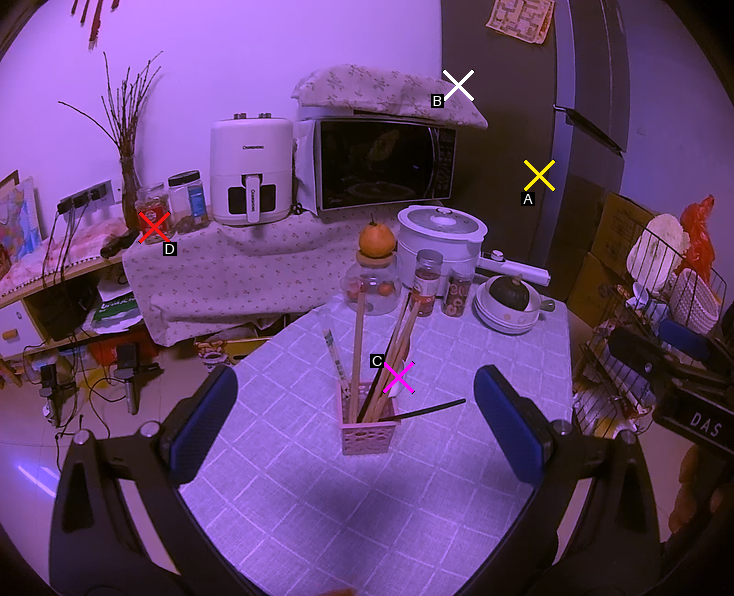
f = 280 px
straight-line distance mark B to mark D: 116.0 cm
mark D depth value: 58.6 cm
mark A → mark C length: 77.8 cm
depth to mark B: 84.7 cm
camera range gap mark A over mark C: 34.7 cm
